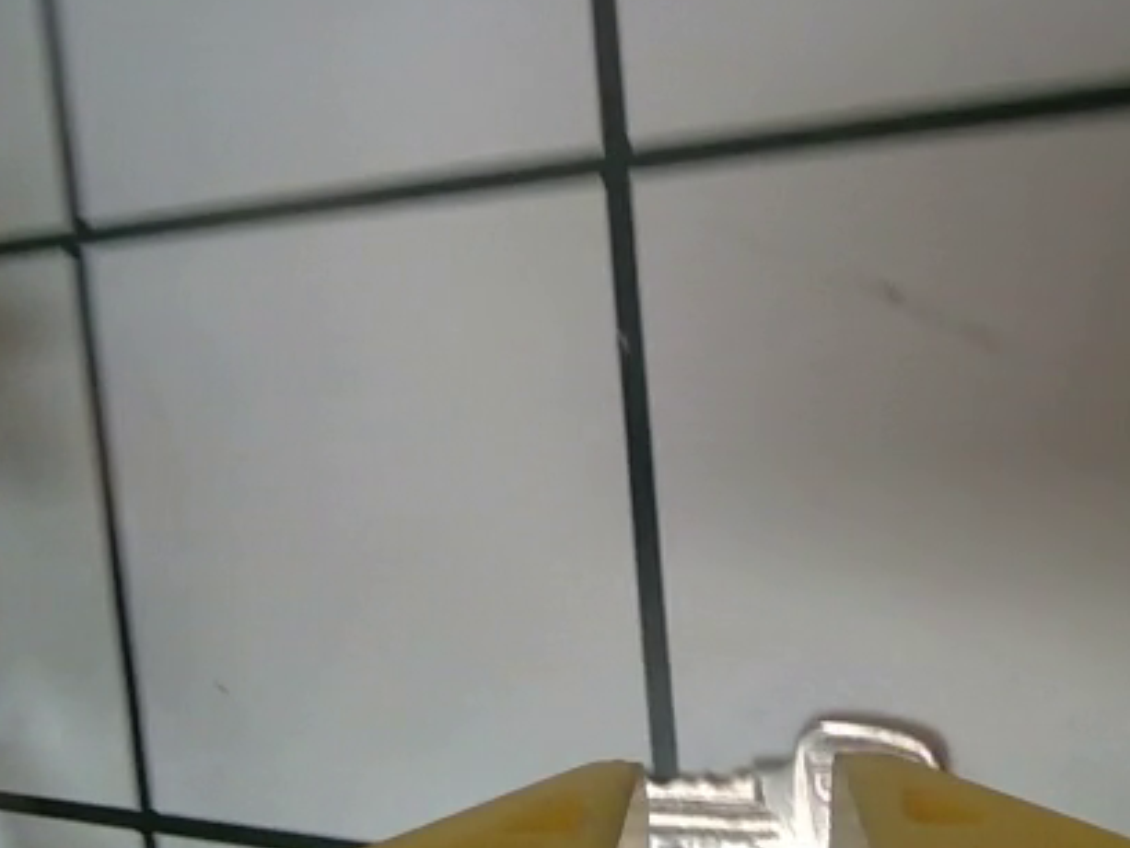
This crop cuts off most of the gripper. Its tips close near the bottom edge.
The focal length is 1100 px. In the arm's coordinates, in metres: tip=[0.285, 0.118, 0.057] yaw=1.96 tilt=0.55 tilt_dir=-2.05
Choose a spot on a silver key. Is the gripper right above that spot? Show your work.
Silver key: at (750, 818)
Spot straight below the gripper: (875, 661)
Gap right in the image ≈ -0.017 m
Gap up in the image ≈ -0.023 m
Image right, in the arm's axes = (cos(yaw), sin(yaw)) = (cos(1.96), sin(1.96)) = (-0.379, 0.925)
Image up, in the arm's axes = (-sin(yaw), cos(yaw)) = (-0.925, -0.379)
Move = gap right × image right + gap up × image up = -0.017 × (-0.379, 0.925) + (-0.023) × (-0.925, -0.379) = (0.028, -0.007) m
Target = tip + move = (0.285, 0.118) + (0.028, -0.007) = (0.313, 0.111) m
Distance to move = √(0.028² + (-0.007)²) = 0.029 m
Lined up (within 0.02 m)? 0.029 ≥ 0.02, so no
